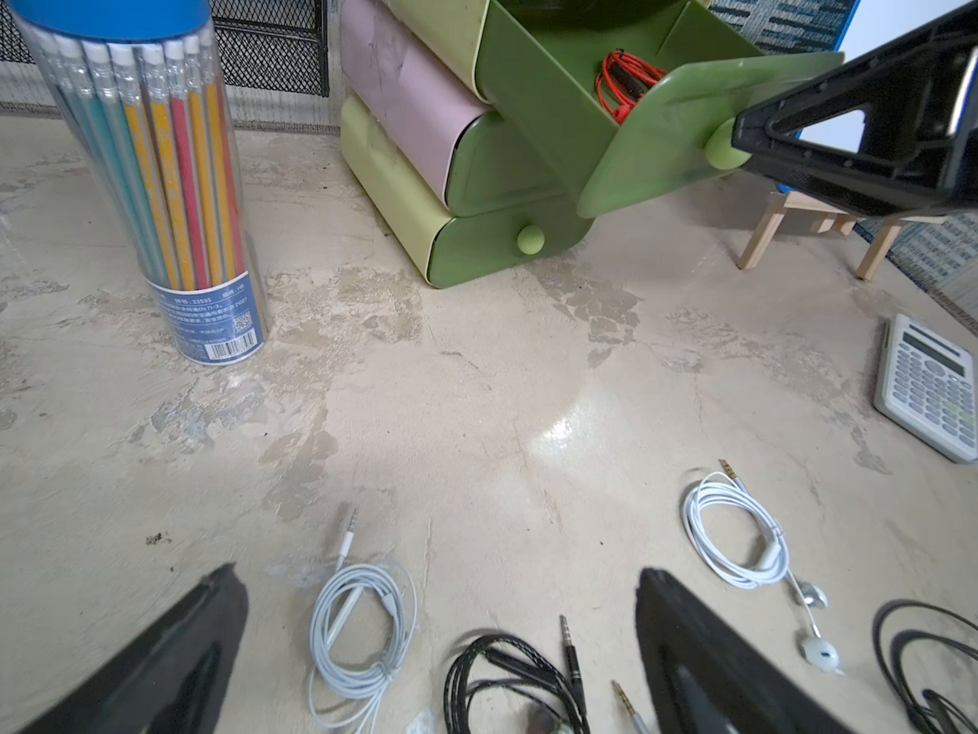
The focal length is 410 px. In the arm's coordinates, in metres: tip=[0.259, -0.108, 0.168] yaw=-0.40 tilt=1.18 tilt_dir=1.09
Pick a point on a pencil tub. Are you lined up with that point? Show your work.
Pencil tub: at (127, 59)
Where the gripper would land if it went straight down: (391, 662)
Error right in the image ≈ -0.126 m
Error up in the image ≈ 0.156 m
Image right, in the arm's axes = (cos(yaw), sin(yaw)) = (cos(-0.40), sin(-0.40)) = (0.921, -0.389)
Image up, in the arm's axes = (-sin(yaw), cos(yaw)) = (0.389, 0.921)
Move = error right × image right + error up × image up = -0.126 × (0.921, -0.389) + 0.156 × (0.389, 0.921) = (-0.055, 0.193) m
Target = tip + move = (0.259, -0.108) + (-0.055, 0.193) = (0.204, 0.085) m
Distance to move = √((-0.055)² + 0.193²) = 0.201 m
Lined up (within 0.02 m)? 0.201 ≥ 0.02, so no
